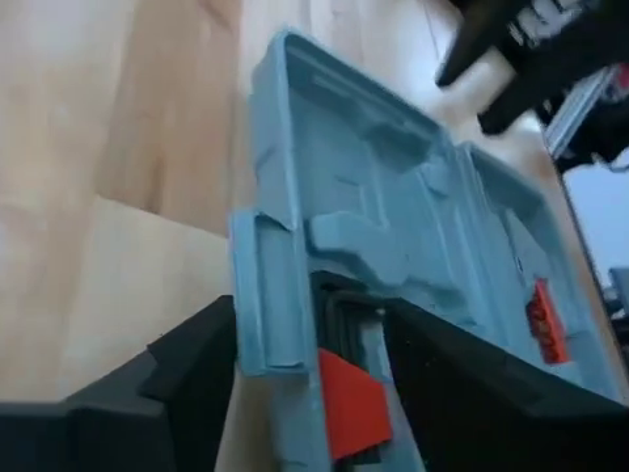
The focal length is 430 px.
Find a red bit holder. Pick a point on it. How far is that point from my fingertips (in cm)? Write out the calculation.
Where the fingertips would meet: at (310, 313), depth ≈ 11.0 cm
Red bit holder: at (543, 316), depth ≈ 25.7 cm
Ahead = object depth − fingertip depth = 25.7 − 11.0 = 14.7 cm
Right of the fingertips ≈ 15.6 cm
Down from the fingertips ≈ 2.8 cm
Total distance = √(ahead² + right² + down²) = √(14.7² + 15.6² + 2.8²) = 21.6 cm
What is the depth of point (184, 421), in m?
0.063
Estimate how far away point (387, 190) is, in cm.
20.0
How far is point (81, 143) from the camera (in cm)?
11.0
